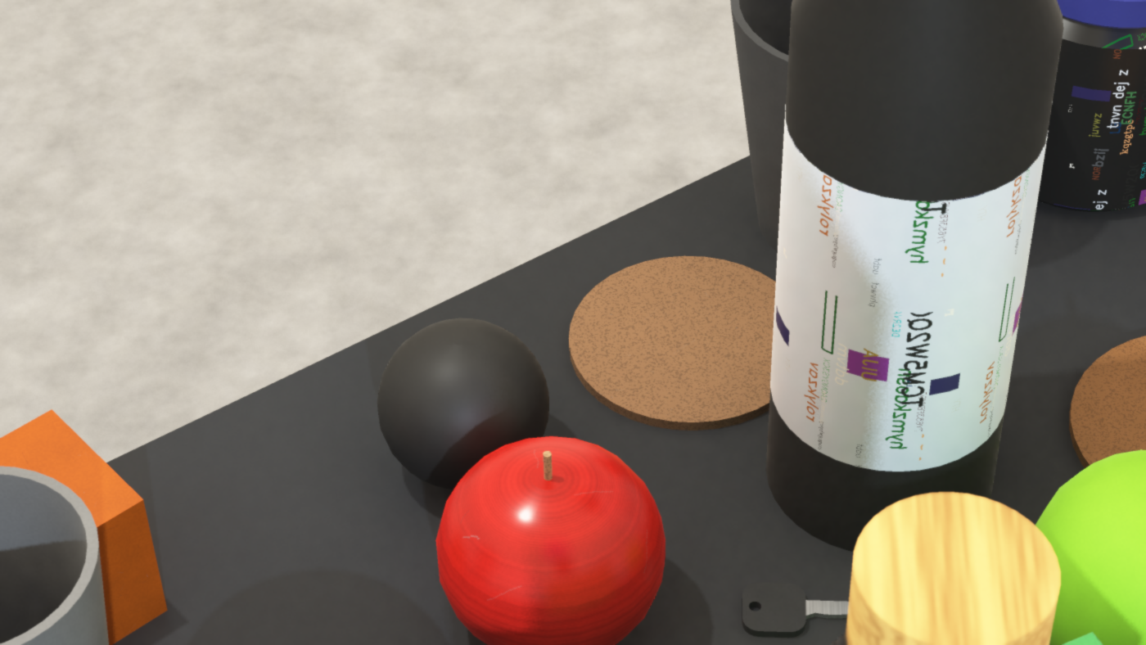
What's the depth to the point at (918, 5)? Report lengths in meters. Round it. 0.61
What's the depth to the key at (783, 610)? Report lengths in meters. Round it. 0.73
What's the depth to the point at (37, 195)? Report lengths in meters. Round it. 2.25
